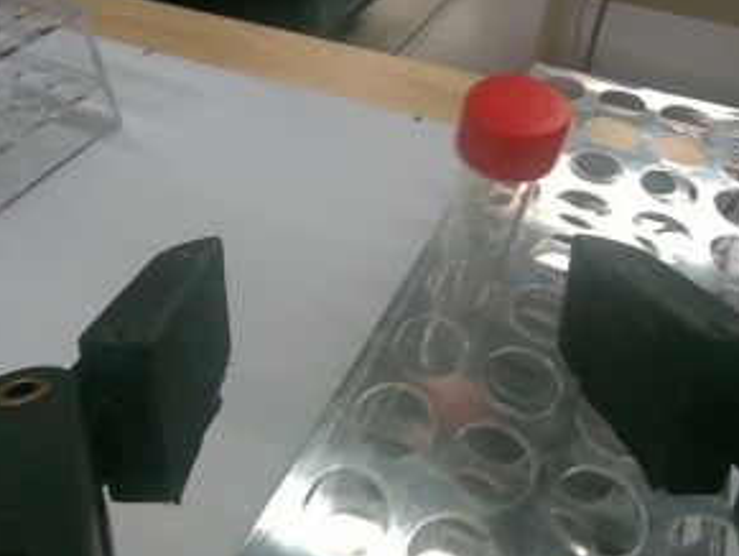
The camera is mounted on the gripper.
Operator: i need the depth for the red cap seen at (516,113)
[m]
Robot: About 0.105 m.
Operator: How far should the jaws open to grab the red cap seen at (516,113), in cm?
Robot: About 2.0 cm.
